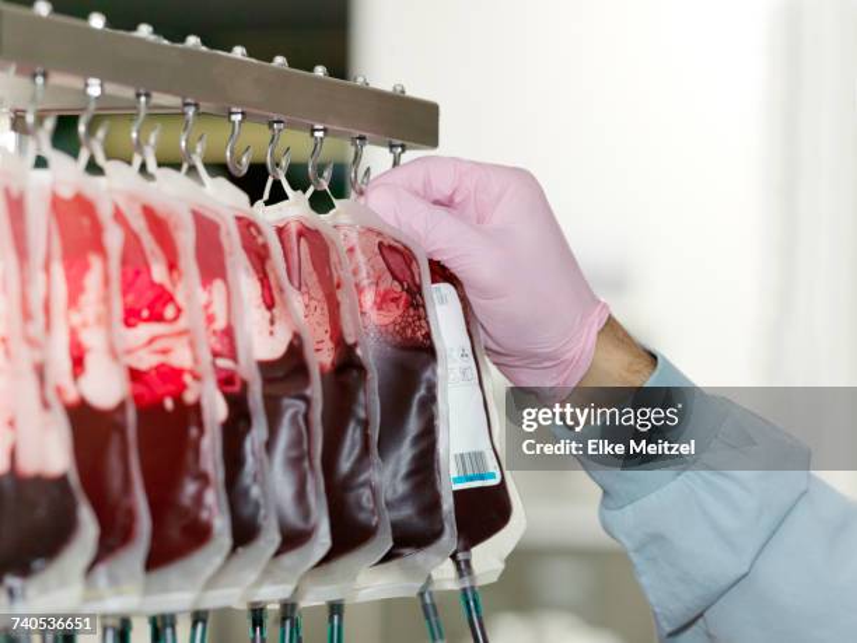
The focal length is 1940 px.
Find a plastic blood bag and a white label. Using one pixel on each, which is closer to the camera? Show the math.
Plastic blood bag: at (93, 371), depth: about 76.8 cm
White label: at (464, 399), depth: about 92.3 cm
Compare the depths: 76.8 < 92.3
Closer to the camera: plastic blood bag
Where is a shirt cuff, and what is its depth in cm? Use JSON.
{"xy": [664, 472], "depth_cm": 111.8}
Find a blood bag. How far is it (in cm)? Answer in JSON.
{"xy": [168, 392], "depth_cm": 78.9}
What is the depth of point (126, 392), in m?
0.770
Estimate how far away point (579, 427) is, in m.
1.120
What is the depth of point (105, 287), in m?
0.776
